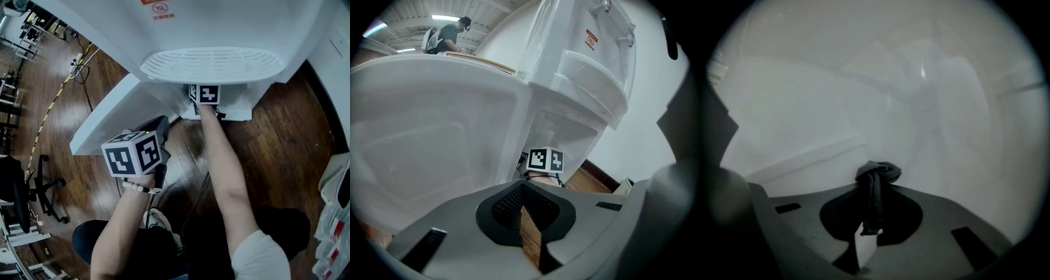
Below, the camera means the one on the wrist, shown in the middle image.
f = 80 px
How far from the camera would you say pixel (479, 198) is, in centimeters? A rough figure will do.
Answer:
6
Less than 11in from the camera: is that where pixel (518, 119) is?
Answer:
Yes
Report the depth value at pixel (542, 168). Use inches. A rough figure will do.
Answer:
7
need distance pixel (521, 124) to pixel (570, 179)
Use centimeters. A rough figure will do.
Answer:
59
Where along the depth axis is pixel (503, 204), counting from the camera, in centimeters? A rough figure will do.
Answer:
7
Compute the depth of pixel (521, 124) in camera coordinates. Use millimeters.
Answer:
130
